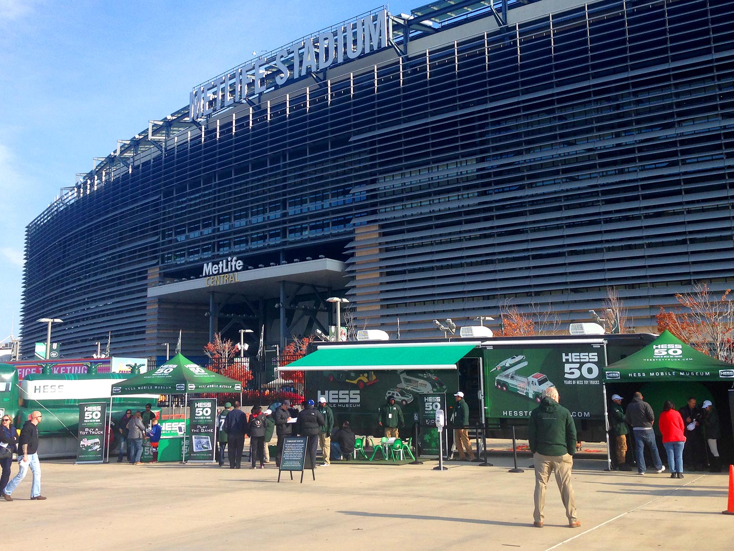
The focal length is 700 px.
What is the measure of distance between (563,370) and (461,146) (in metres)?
25.8

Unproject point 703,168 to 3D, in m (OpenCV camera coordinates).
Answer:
(16.10, -5.13, 34.27)

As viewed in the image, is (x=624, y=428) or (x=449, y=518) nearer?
(x=449, y=518)

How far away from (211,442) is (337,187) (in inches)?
1168

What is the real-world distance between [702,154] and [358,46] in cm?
2276

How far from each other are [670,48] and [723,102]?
4.17 m

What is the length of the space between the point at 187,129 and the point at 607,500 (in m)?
53.9

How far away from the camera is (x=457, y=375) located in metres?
19.5

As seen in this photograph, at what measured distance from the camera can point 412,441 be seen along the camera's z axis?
1974 cm

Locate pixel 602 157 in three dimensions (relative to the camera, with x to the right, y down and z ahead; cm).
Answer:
(1225, -614, 3700)

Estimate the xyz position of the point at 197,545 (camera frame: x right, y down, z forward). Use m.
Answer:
(-2.05, 3.26, 8.45)

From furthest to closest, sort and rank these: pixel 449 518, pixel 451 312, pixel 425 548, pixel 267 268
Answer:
pixel 267 268
pixel 451 312
pixel 449 518
pixel 425 548

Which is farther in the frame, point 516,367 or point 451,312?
point 451,312

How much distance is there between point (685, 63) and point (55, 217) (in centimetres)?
6465

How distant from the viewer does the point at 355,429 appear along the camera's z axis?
2076cm

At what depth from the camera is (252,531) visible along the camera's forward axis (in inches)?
364

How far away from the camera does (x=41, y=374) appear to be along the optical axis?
22.9 meters

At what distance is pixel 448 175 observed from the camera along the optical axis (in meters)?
41.9

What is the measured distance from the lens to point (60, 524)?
33.1 ft

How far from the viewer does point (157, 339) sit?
5829 centimetres

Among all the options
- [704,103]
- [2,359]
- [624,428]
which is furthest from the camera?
[2,359]

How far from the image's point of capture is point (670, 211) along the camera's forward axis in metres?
34.9

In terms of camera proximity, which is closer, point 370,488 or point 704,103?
point 370,488
